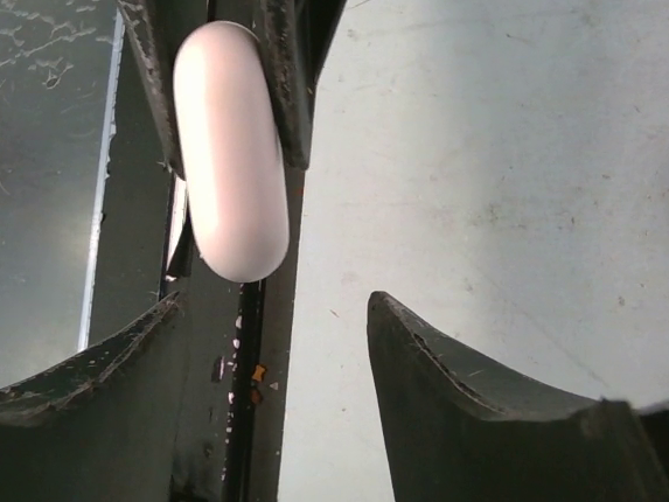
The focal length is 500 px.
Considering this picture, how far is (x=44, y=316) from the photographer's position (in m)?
0.356

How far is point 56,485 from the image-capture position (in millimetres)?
59

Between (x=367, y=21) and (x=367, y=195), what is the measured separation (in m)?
0.107

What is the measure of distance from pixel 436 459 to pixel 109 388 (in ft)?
0.181

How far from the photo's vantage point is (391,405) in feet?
0.386

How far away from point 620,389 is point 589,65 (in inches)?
6.29

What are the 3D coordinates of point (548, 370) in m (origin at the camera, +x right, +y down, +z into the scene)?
(0.104, 0.059, 0.260)

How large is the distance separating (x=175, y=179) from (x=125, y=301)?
0.091 meters

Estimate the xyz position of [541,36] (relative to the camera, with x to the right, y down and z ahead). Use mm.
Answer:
(108, -113, 275)

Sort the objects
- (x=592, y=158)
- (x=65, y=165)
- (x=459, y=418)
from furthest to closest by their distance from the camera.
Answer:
(x=65, y=165)
(x=592, y=158)
(x=459, y=418)

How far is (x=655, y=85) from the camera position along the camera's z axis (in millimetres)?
258

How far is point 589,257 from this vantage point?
0.851ft

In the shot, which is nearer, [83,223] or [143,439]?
[143,439]

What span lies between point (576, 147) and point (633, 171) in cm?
2.8

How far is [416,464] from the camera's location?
0.322 feet

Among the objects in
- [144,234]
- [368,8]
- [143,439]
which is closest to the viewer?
[143,439]

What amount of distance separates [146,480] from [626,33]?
11.47 inches

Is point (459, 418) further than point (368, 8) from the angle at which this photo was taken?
No

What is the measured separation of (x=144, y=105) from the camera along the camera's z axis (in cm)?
34.4

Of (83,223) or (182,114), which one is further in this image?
(83,223)

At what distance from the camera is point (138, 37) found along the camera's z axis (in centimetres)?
11.8

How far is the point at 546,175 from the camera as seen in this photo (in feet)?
0.880

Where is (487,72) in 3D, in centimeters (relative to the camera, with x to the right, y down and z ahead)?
(8.2, -9.7, 28.2)
